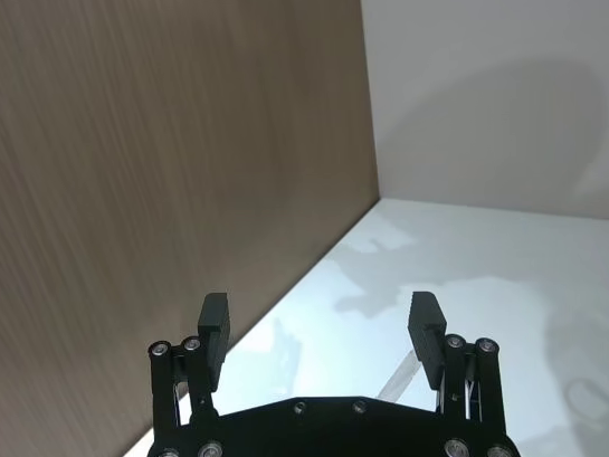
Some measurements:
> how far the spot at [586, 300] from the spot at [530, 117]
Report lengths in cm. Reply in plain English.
It's about 28.5 centimeters.
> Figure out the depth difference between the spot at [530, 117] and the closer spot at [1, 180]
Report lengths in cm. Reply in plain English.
Roughly 35.8 centimeters farther from the camera.
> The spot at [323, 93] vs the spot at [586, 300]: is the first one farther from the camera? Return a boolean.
True
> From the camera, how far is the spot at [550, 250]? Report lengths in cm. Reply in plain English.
63.0 centimeters from the camera.
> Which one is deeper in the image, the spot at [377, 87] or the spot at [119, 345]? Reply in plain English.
That would be the spot at [377, 87].
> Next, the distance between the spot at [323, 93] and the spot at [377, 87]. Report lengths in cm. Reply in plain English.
Estimated: 15.8 centimeters.
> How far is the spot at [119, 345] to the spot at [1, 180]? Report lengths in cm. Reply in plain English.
I get 17.7 centimeters.
